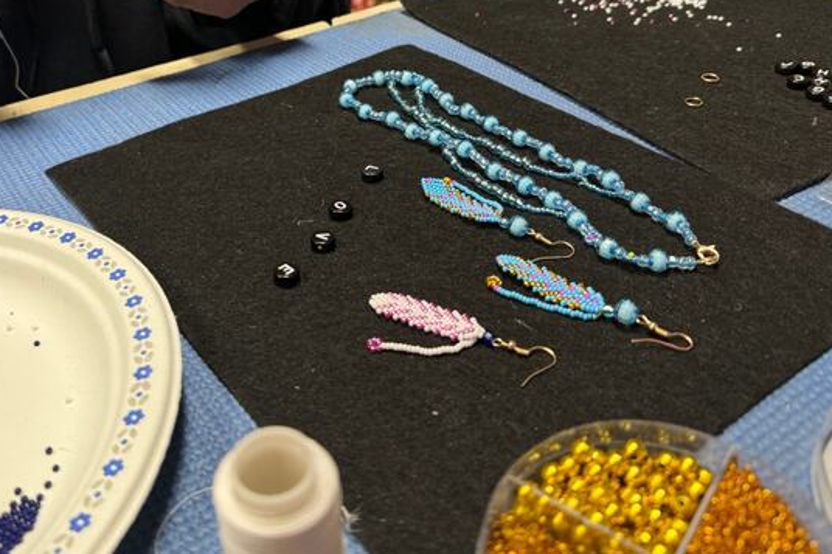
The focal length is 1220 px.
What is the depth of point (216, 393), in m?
0.404
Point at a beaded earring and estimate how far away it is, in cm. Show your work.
Position in the image: (579, 301)
Endpoints: (495, 261), (693, 345)
Span in the image = √((693 - 495)² + (345 - 261)²) = 215 px
Real span ≈ 7.5 cm
Distance from the camera = focal length · real span / span in the image = 1220 · 7.5 / 215 = 42.6 cm
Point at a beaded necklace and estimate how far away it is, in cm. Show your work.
Position in the image: (509, 179)
Endpoints: (345, 83), (708, 266)
Span in the image = √((708 - 345)² + (266 - 83)²) = 407 px
Real span ≈ 16.5 cm
Distance from the camera = focal length · real span / span in the image = 1220 · 16.5 / 407 = 49.5 cm
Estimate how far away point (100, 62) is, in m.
0.690
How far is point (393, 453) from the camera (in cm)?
37.7
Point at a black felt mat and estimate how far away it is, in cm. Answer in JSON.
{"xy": [683, 51], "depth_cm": 58.8}
